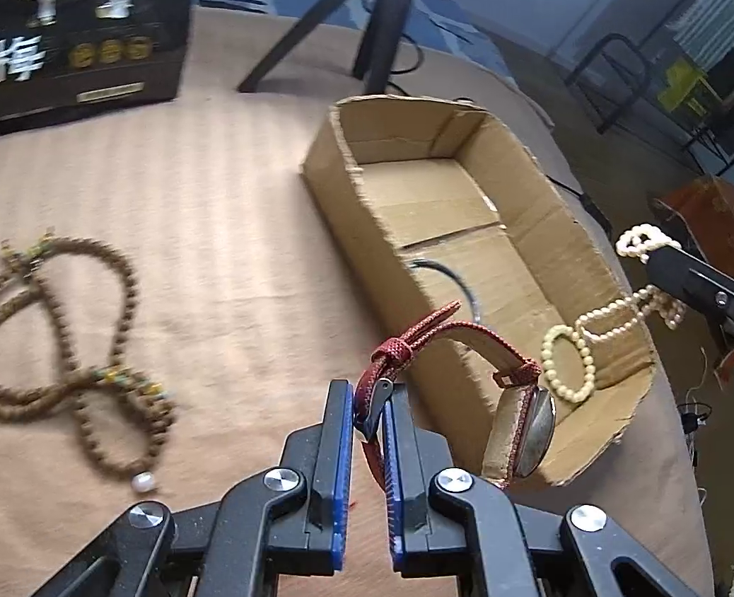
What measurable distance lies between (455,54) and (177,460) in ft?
1.951

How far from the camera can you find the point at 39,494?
0.145 metres

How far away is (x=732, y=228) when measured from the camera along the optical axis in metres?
1.137

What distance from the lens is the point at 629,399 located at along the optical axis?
0.837 feet

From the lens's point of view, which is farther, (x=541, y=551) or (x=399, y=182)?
(x=399, y=182)

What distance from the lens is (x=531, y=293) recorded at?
33.5 centimetres

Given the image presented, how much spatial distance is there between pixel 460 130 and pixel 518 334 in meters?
0.177

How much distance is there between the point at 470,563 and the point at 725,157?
3140 millimetres

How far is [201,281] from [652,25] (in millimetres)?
2532

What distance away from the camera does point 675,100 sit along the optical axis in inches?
60.24

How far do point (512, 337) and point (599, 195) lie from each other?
1.236m

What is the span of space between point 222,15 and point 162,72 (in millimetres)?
162

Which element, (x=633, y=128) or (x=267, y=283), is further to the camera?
(x=633, y=128)

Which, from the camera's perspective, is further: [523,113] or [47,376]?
[523,113]

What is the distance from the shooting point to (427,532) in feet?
0.228

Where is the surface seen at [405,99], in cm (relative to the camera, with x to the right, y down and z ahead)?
(2.8, -14.1, 28.6)

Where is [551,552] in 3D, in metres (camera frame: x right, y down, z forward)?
(0.033, 0.046, 0.063)

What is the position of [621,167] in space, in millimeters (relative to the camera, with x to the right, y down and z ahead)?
(1035, -520, 1494)

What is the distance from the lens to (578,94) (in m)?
1.695

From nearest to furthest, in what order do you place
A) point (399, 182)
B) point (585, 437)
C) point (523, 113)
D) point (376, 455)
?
1. point (376, 455)
2. point (585, 437)
3. point (399, 182)
4. point (523, 113)

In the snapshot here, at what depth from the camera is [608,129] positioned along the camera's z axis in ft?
5.392

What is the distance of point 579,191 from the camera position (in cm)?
48.9

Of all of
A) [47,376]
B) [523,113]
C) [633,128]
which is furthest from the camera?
[633,128]
